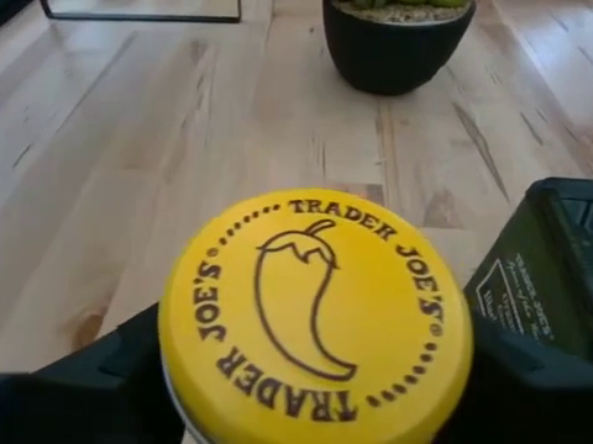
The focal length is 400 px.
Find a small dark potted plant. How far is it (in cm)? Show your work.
Pixel: (393, 37)
Edges: (329, 47), (455, 47)
Span in the image = 455 - 329 = 126 px
Physical span ~ 8.4 cm
Distance from the camera = focal length * physical span / span in the image = 400 * 8.4 / 126 = 26.7 cm
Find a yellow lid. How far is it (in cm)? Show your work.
Pixel: (316, 328)
Edges: (159, 317), (468, 315)
Span in the image = sqrt((468 - 159)**2 + (317 - 315)**2) = 309 px
Physical span ~ 4.9 cm
Distance from the camera = focal length * physical span / span in the image = 400 * 4.9 / 309 = 6.3 cm
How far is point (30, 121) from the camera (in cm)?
28.5
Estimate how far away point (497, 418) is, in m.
0.06
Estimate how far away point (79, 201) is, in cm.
23.2
